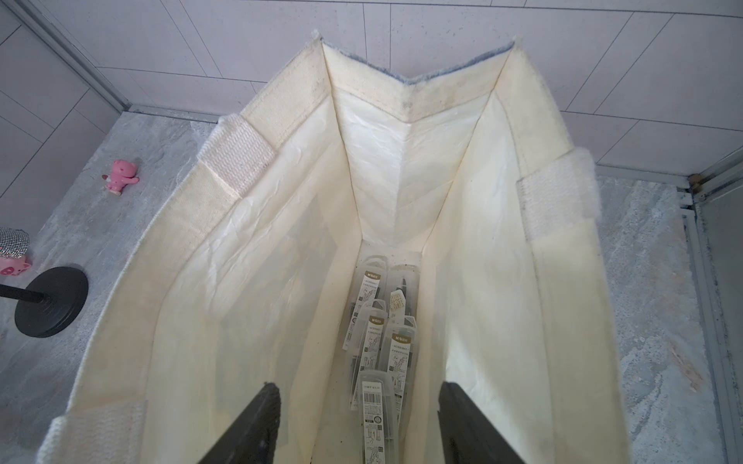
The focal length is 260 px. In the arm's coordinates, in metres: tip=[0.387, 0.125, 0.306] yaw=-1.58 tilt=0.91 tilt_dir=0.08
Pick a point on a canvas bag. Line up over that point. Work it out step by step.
Canvas bag: at (437, 166)
Where the gripper would land: (383, 384)
Gap right in the image ≈ 0.058 m
Gap up in the image ≈ 0.169 m
Image right, in the arm's axes = (cos(yaw), sin(yaw)) = (cos(-1.58), sin(-1.58)) = (-0.009, -1.000)
Image up, in the arm's axes = (-sin(yaw), cos(yaw)) = (1.000, -0.009)
Move = gap right × image right + gap up × image up = 0.058 × (-0.009, -1.000) + 0.169 × (1.000, -0.009) = (0.168, -0.060) m
New position = tip + move = (0.387, 0.125) + (0.168, -0.060) = (0.555, 0.065) m
Distance to move = √(0.168² + (-0.060)²) = 0.178 m
Lined up to begin with (within 0.02 m)? 0.178 ≥ 0.02, so no
